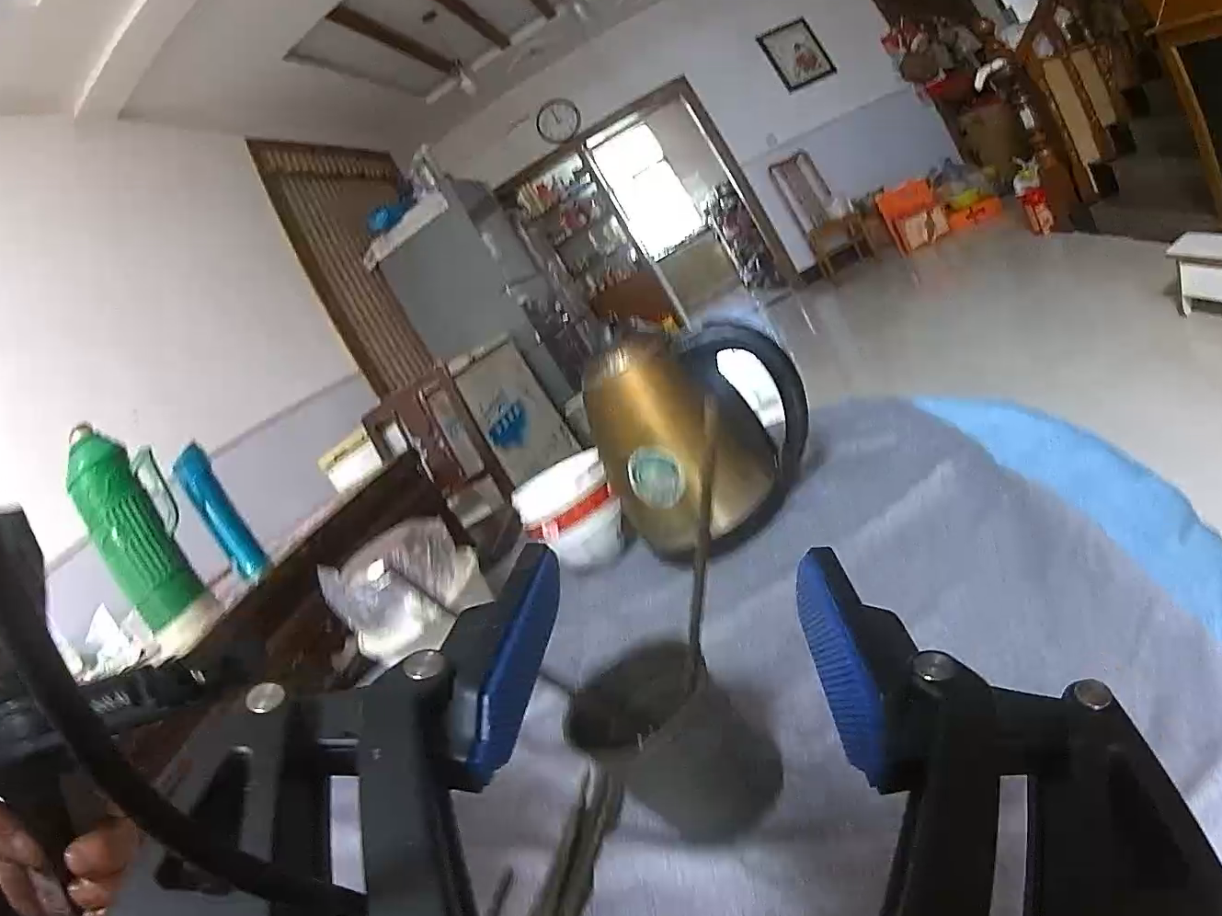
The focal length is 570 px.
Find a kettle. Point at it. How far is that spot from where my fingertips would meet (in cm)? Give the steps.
Where the fingertips would meet: at (677, 562), depth ~ 12.9 cm
Kettle: at (645, 386), depth ~ 48.8 cm
Forward = object depth - fingertip depth = 48.8 - 12.9 = 35.9 cm
Right of the fingertips ~ -2.5 cm
Down from the fingertips ~ -5.4 cm
Straight-line distance = sqrt(forward**2 + right**2 + down**2) = sqrt(35.9**2 + (-2.5)**2 + (-5.4)**2) = 36.4 cm
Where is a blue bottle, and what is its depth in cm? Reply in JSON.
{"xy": [190, 470], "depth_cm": 61.4}
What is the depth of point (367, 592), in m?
0.500
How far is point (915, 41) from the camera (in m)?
3.713
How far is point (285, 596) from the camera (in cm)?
59.8
